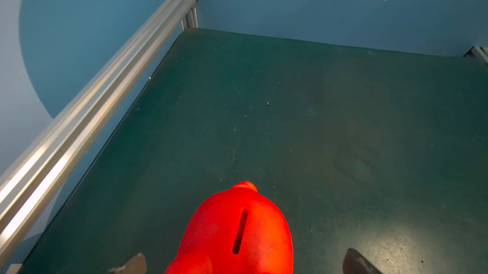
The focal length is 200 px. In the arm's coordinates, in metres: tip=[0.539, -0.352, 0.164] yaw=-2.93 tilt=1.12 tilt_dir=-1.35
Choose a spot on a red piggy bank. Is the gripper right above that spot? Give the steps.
Red piggy bank: pixel (238, 241)
Going straight down, the gripper lands at: (244, 259)
Gap right in the picture: about -0.004 m
Gap up in the picture: about 0.011 m
Picture right, in the arm's axes = (cos(yaw), sin(yaw)) = (cos(-2.93), sin(-2.93)) = (-0.978, -0.210)
Picture up, in the arm's axes = (-sin(yaw), cos(yaw)) = (0.210, -0.978)
Move = gap right * picture right + gap up * picture up = -0.004 * (-0.978, -0.210) + 0.011 * (0.210, -0.978) = (0.006, -0.010) m
New position = tip + move = (0.539, -0.352) + (0.006, -0.010) = (0.545, -0.362) m
Distance to move = sqrt(0.006^2 + (-0.010)^2) = 0.012 m
Lined up (within 0.02 m)? 0.012 < 0.02, so yes
